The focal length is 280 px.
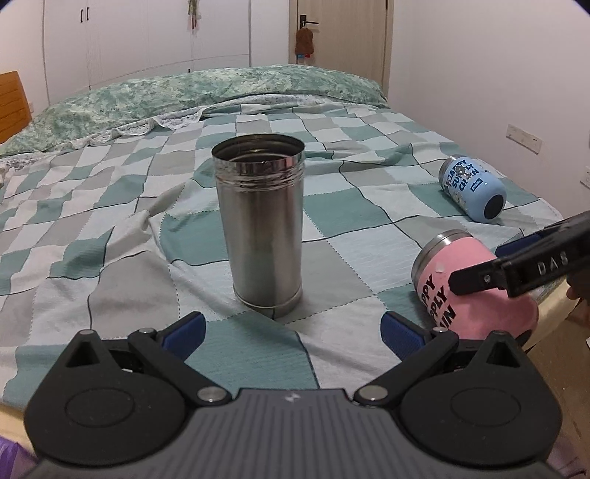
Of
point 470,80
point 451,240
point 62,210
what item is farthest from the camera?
point 470,80

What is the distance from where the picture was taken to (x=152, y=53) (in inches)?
59.71

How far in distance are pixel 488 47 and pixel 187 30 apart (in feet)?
6.987

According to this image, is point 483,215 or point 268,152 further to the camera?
point 483,215

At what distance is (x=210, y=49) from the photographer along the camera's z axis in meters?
1.652

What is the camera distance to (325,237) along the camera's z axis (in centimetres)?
34.5

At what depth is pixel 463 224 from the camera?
36.0 cm

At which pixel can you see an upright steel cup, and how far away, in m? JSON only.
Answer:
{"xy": [261, 224], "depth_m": 0.188}

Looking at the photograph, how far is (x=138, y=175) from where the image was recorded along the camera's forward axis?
1.614ft

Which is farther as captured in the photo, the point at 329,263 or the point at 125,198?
the point at 125,198

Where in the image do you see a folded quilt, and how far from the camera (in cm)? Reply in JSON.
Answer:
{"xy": [184, 95], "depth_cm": 86.6}

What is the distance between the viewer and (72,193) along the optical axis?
1.514 feet

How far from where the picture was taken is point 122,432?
40 mm

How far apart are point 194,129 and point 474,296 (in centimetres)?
82.1

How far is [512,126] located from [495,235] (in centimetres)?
146.7

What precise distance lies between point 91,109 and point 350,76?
1146mm

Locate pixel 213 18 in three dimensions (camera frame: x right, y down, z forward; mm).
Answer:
(-618, -1718, 1489)

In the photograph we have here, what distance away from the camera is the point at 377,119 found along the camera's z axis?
0.829 metres

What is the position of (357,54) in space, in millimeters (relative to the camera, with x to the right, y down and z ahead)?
(546, -1663, 1946)
